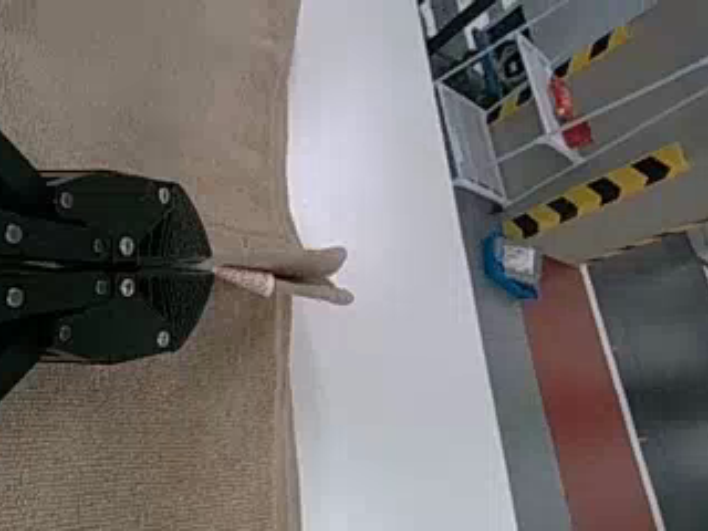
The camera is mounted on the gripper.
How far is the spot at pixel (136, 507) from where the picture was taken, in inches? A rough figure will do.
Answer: 8 in
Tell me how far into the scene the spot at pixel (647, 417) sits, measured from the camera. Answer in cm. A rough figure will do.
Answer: 279 cm
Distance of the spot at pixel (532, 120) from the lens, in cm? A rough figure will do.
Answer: 229 cm
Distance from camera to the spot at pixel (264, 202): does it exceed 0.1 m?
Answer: Yes
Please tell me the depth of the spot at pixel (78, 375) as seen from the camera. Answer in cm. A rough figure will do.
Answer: 20 cm
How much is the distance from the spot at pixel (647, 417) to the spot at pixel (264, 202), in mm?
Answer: 3218 mm
